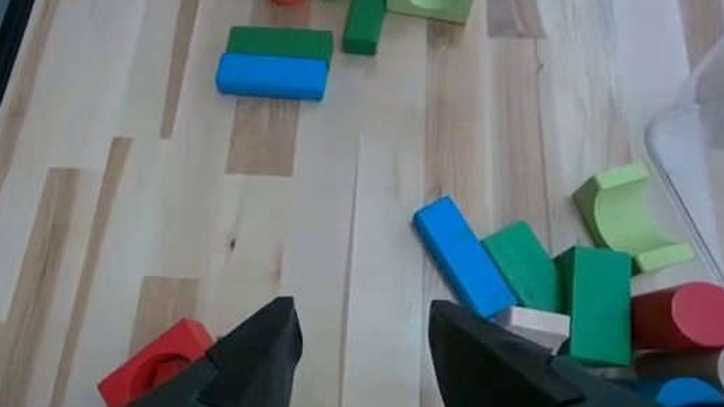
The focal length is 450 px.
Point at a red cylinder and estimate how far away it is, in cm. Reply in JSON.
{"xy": [689, 317], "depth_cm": 20.0}
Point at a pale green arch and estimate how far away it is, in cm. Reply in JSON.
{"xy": [621, 213], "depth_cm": 26.3}
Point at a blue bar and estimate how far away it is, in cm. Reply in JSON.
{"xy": [462, 255], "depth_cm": 26.4}
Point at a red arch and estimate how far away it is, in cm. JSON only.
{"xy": [154, 365], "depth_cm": 25.2}
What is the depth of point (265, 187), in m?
0.303
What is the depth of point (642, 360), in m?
0.242
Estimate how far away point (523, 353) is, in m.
0.075
